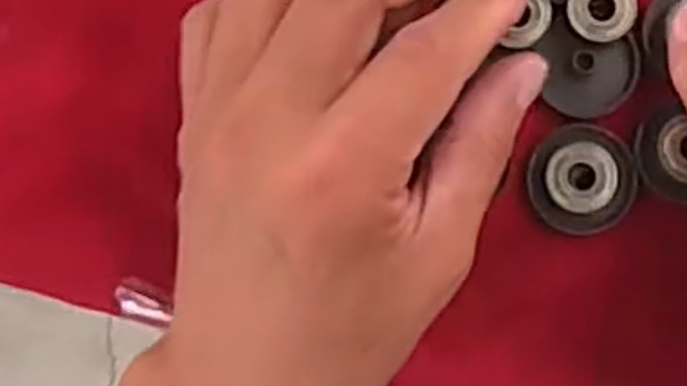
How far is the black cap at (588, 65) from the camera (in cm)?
32.7
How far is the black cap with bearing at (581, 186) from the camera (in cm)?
31.9
